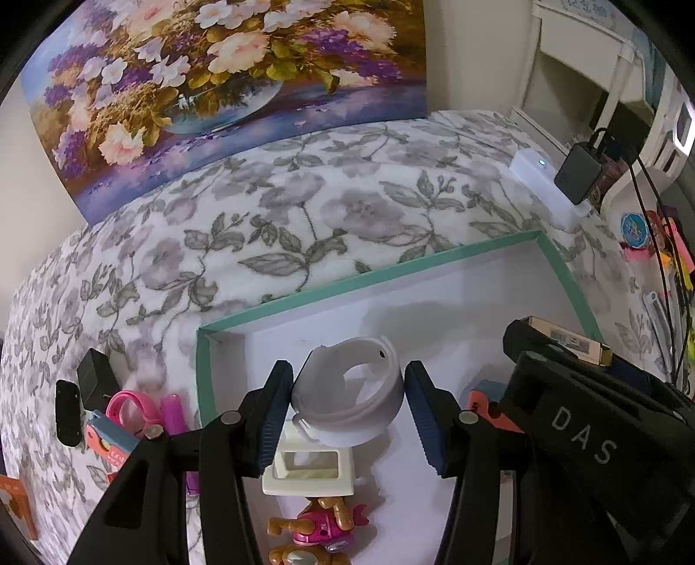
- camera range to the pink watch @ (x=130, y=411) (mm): 166
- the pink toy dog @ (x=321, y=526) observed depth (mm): 110
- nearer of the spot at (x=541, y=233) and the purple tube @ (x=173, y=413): purple tube @ (x=173, y=413)
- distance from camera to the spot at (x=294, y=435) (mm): 133
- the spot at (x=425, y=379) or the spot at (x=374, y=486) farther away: spot at (x=374, y=486)
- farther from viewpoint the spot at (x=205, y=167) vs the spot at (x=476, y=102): spot at (x=476, y=102)
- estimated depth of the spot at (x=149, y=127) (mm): 227
